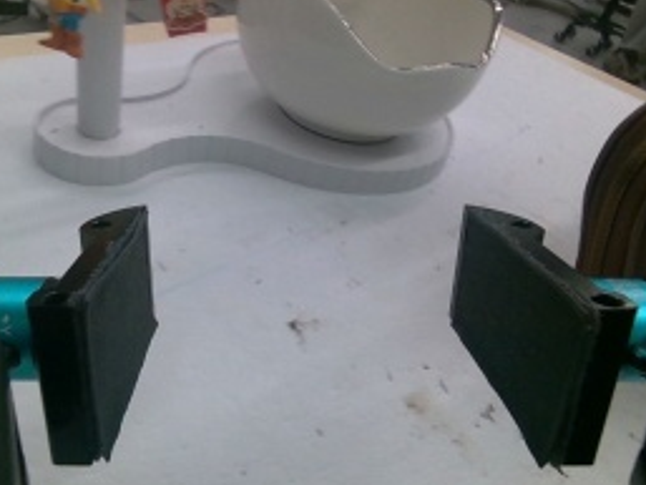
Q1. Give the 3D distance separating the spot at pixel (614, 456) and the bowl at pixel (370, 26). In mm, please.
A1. 259 millimetres

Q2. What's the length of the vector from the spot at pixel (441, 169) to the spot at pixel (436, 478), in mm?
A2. 197 millimetres

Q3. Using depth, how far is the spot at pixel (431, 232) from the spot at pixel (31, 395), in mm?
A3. 196 millimetres

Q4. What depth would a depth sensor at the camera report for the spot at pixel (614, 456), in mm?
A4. 206 millimetres

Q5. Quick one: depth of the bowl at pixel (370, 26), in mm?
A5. 341 millimetres

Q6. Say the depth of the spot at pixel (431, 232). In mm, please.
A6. 282 millimetres

